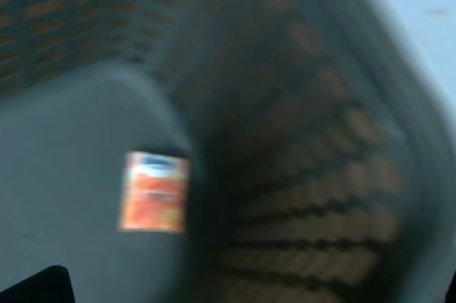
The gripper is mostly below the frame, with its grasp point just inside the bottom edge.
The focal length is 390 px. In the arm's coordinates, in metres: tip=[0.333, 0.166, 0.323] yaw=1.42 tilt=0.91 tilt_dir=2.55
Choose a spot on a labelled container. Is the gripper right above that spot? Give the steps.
Labelled container: at (73, 48)
Going straight down, the gripper lands at: (90, 286)
Offset right in the image ≈ -0.048 m
Offset up in the image ≈ 0.201 m
Image right, in the arm's axes = (cos(yaw), sin(yaw)) = (cos(1.42), sin(1.42)) = (0.150, 0.989)
Image up, in the arm's axes = (-sin(yaw), cos(yaw)) = (-0.989, 0.150)
Move = offset right × image right + offset up × image up = -0.048 × (0.150, 0.989) + 0.201 × (-0.989, 0.150) = (-0.206, -0.017) m
New position = tip + move = (0.333, 0.166) + (-0.206, -0.017) = (0.127, 0.149) m
Length of the move = √((-0.206)² + (-0.017)²) = 0.207 m
Lined up (within 0.02 m)? 0.207 ≥ 0.02, so no
